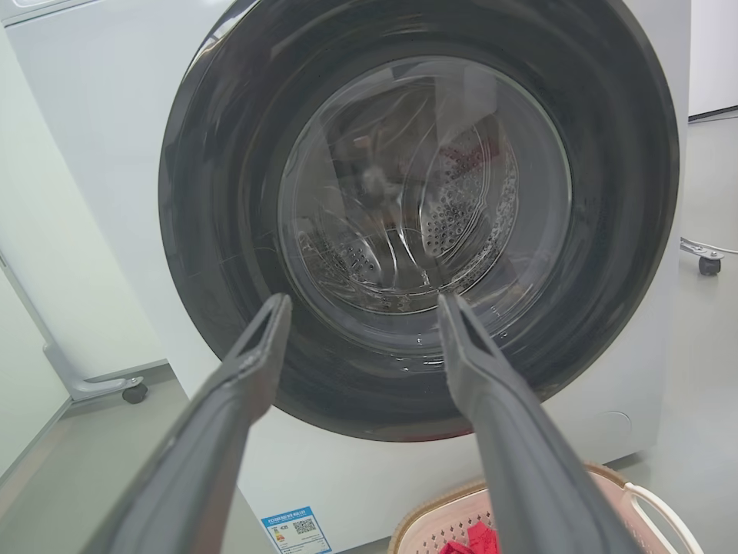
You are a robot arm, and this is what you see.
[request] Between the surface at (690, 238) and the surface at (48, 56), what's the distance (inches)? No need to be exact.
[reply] 65
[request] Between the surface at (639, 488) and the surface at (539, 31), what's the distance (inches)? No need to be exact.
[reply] 19
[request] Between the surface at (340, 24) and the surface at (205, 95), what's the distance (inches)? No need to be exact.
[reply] 4
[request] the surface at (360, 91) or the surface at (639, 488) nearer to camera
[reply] surface at (360, 91)
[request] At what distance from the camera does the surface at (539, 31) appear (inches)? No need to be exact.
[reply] 12
